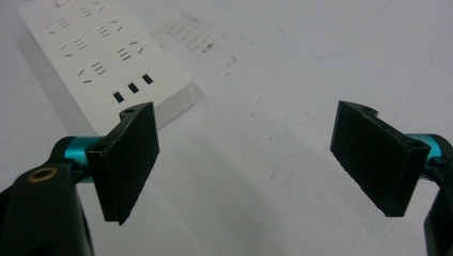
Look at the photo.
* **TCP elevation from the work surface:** 7.9 centimeters.
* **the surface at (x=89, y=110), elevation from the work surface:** 3.0 centimeters.
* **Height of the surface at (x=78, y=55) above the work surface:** 3.0 centimeters.
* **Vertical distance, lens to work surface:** 18.1 centimeters.
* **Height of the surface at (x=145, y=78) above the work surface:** 3.0 centimeters.
